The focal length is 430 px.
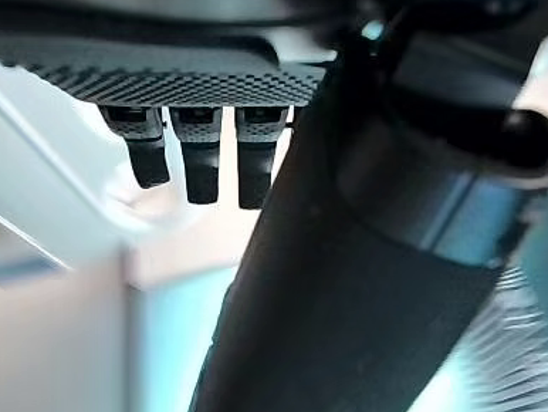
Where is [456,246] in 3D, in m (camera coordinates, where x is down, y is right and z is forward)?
(0.004, 0.019, 0.047)

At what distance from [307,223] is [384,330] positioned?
16 mm

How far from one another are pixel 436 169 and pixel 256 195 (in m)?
0.145

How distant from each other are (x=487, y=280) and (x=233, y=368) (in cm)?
3.5

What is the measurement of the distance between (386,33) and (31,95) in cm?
40.3

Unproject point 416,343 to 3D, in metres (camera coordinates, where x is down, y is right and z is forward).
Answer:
(0.017, 0.018, 0.053)

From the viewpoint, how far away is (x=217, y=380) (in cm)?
6.4

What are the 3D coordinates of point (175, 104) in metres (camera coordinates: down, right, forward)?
(-0.022, -0.022, 0.097)

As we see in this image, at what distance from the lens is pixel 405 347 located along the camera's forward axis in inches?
2.11

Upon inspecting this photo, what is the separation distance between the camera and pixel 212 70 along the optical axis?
67mm

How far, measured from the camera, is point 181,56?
60 mm

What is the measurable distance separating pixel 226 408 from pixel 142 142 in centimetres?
12.6

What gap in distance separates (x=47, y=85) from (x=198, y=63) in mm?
369

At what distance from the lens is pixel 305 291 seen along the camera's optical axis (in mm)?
53

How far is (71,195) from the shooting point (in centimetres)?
49.3

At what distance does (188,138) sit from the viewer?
15.4 centimetres

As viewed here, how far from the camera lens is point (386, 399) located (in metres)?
0.057

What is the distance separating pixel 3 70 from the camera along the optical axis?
0.352 metres
